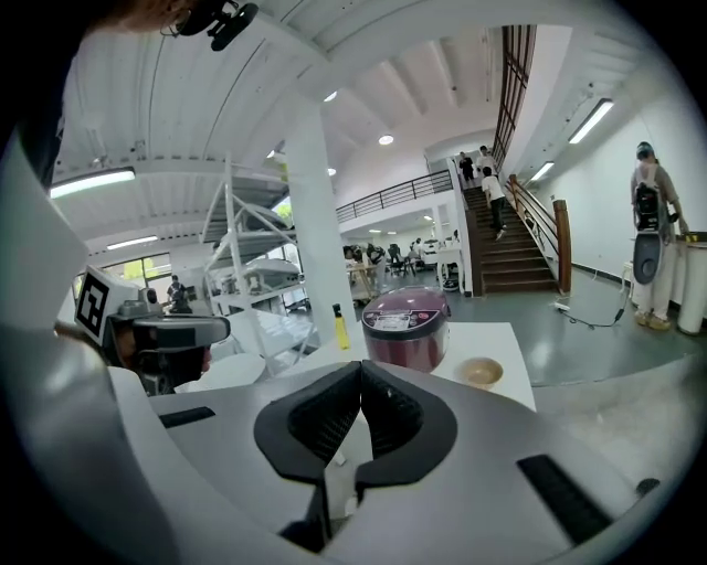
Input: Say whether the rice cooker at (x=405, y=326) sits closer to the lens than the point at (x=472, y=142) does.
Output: Yes
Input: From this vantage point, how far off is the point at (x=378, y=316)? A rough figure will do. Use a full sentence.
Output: The range from the camera to the point at (x=378, y=316) is 446 millimetres.
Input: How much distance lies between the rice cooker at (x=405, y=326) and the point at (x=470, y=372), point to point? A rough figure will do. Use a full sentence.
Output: The real-world distance between the rice cooker at (x=405, y=326) and the point at (x=470, y=372) is approximately 241 millimetres.
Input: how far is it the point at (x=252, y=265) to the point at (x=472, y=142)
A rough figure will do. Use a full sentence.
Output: Between the point at (x=252, y=265) and the point at (x=472, y=142), the distance is 8233 millimetres.
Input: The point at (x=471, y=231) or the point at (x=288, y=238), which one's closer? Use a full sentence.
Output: Between the point at (x=288, y=238) and the point at (x=471, y=231), the one more in the foreground is the point at (x=288, y=238).
